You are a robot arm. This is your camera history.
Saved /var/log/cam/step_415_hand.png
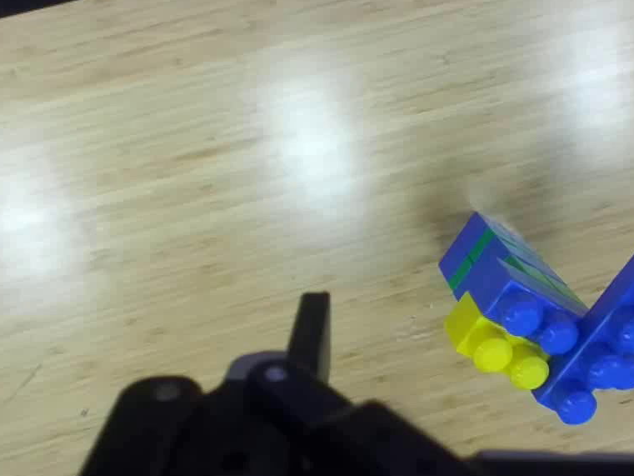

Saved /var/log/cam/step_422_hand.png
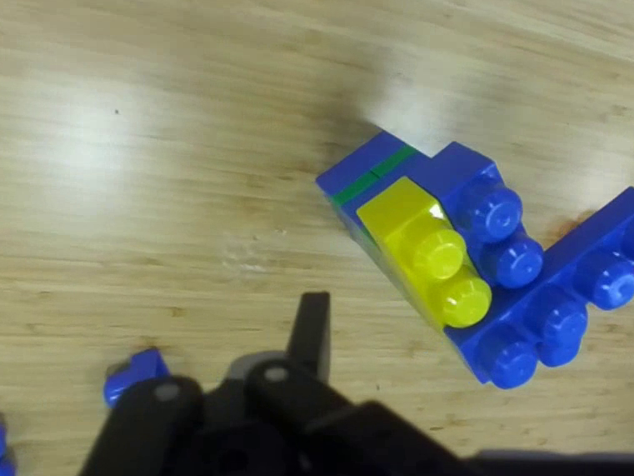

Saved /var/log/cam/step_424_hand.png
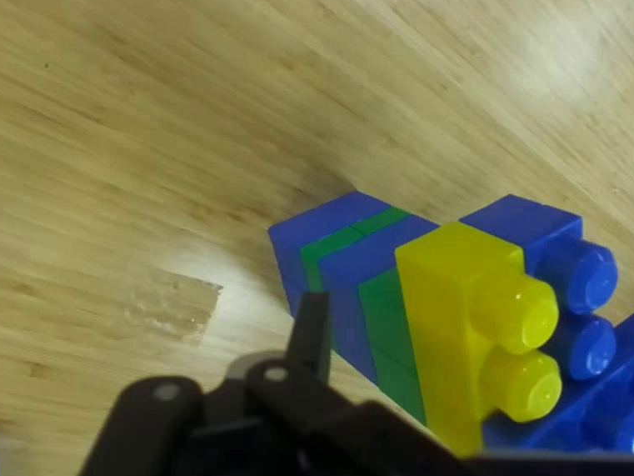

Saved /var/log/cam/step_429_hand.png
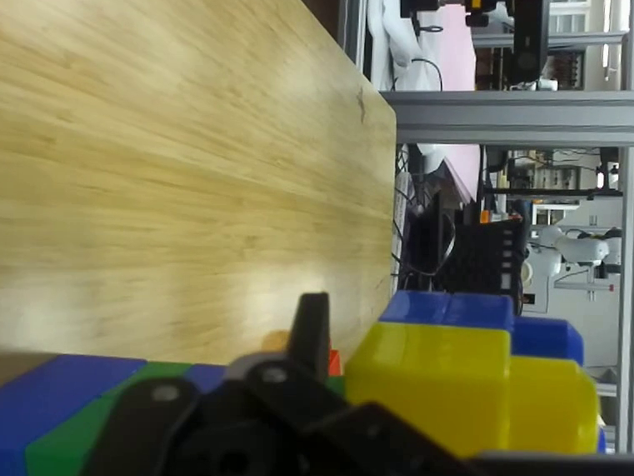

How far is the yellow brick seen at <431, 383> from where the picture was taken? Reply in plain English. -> In camera coordinates, the yellow brick seen at <431, 383> has a depth of 0.138 m.
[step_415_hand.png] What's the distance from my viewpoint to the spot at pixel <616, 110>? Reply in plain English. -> The spot at pixel <616, 110> has a depth from the camera of 0.522 m.
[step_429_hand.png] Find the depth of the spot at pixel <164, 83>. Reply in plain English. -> The photo places the spot at pixel <164, 83> at a depth of 0.306 m.
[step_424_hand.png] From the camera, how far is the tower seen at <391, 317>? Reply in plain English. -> The camera sees the tower seen at <391, 317> at a depth of 0.257 m.
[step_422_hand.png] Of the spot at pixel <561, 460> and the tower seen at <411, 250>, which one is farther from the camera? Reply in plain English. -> Ranking the tower seen at <411, 250> and the spot at pixel <561, 460> by depth, the farther comes out as the tower seen at <411, 250>.
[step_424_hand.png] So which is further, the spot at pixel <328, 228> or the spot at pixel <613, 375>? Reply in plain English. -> Comparing the spot at pixel <328, 228> with the spot at pixel <613, 375>, the object at greater depth is the spot at pixel <328, 228>.
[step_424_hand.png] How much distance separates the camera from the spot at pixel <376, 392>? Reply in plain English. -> The photo places the spot at pixel <376, 392> at a depth of 0.428 m.
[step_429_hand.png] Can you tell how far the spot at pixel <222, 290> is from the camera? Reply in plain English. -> The photo places the spot at pixel <222, 290> at a depth of 0.367 m.
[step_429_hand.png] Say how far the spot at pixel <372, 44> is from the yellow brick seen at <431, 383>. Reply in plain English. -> Measured point to point, the spot at pixel <372, 44> and the yellow brick seen at <431, 383> are 1.057 m apart.
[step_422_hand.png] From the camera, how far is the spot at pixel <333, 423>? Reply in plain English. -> The spot at pixel <333, 423> has a depth from the camera of 0.093 m.
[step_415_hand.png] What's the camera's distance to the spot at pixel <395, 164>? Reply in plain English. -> The estimated depth of the spot at pixel <395, 164> from the camera is 0.530 m.
